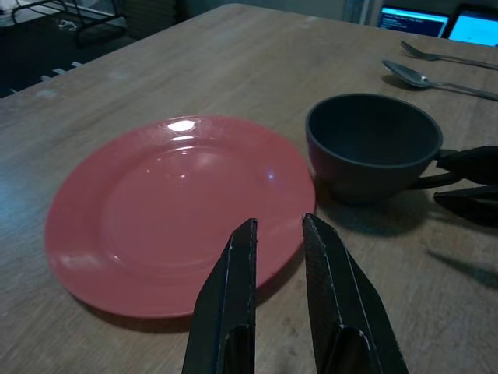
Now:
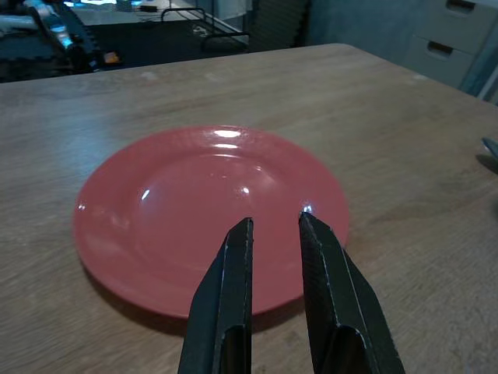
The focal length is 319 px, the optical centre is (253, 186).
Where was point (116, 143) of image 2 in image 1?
[50, 176]
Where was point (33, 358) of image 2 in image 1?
out of view
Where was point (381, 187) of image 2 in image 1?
hidden
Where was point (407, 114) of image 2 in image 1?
[314, 58]
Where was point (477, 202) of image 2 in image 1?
hidden
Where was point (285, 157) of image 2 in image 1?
[228, 132]
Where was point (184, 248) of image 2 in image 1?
[174, 250]
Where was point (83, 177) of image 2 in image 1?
[32, 222]
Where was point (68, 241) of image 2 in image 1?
[53, 290]
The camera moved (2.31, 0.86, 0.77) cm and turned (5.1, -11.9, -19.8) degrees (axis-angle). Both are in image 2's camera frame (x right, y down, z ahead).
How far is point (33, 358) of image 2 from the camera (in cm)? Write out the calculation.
In image 1: out of view, so can't triangulate
Estimated depth ~ 17.0 cm
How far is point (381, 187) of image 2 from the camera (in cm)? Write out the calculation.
In image 1: hidden, so can't triangulate
Estimated depth ~ 31.1 cm
